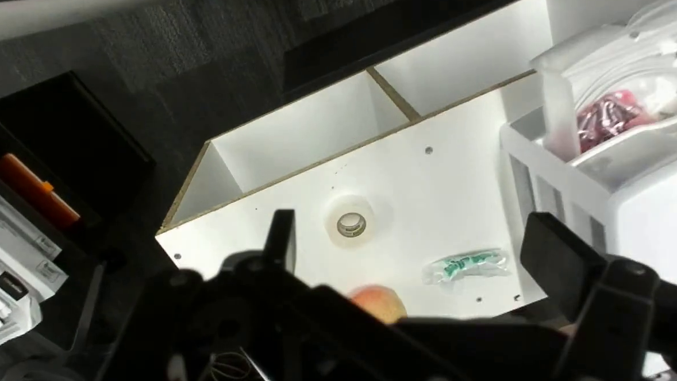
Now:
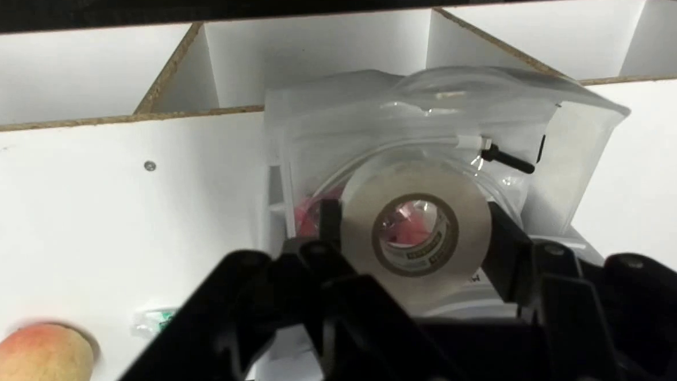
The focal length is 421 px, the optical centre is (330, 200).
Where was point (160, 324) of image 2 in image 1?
[445, 269]
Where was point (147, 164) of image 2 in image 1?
[427, 150]
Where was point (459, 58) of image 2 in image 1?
[593, 14]
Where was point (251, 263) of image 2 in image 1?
on the gripper
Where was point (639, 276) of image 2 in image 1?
on the gripper
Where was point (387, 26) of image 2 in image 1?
[513, 16]
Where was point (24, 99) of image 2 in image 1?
[263, 166]
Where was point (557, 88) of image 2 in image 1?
out of view
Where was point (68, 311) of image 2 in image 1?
[380, 275]
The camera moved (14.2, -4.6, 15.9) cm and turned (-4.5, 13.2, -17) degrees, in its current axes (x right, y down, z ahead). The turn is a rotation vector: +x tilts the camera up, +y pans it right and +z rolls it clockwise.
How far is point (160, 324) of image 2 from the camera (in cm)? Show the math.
Match in image 1: (445, 269)
Lens distortion: small
Without the rotation = (445, 269) rotated by (4.5, -13.2, 17) degrees = (327, 249)
Parallax in x = 327 - 160 = 167 px
Pixels from centre = 327 - 330 = -3 px
Depth = (focal length · move right - pixels from centre · move ahead) / parallax = (421 · 14.2 - (-3) · 15.9) / 167 = (5978.2 - (-47.7)) / 167 = 6025.9 / 167 = 36.1 cm
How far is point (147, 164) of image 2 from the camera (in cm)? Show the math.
Match in image 1: (427, 150)
Lens distortion: small
Without the rotation = (427, 150) rotated by (4.5, -13.2, 17) degrees = (345, 134)
Parallax in x = 345 - 147 = 198 px
Pixels from centre = 345 - 330 = 15 px
Depth = (focal length · move right - pixels from centre · move ahead) / parallax = (421 · 14.2 - 15 · 15.9) / 198 = (5978.2 - 238.5) / 198 = 5739.7 / 198 = 29.0 cm
